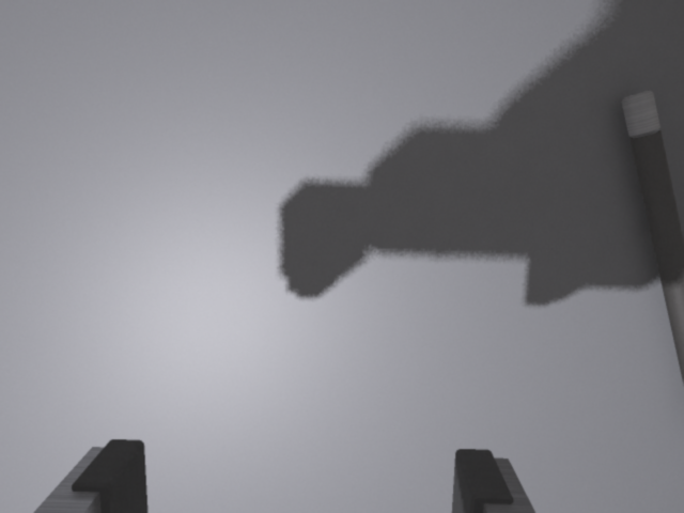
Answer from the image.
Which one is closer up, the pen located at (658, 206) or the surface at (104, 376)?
The pen located at (658, 206).

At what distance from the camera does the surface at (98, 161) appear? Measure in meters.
Around 0.190 meters.

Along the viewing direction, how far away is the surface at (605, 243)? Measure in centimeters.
Around 18.7 centimeters.

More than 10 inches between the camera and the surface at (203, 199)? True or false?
False.

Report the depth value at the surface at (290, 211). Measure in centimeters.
Around 19.0 centimeters.

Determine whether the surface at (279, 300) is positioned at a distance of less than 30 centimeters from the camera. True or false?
True.

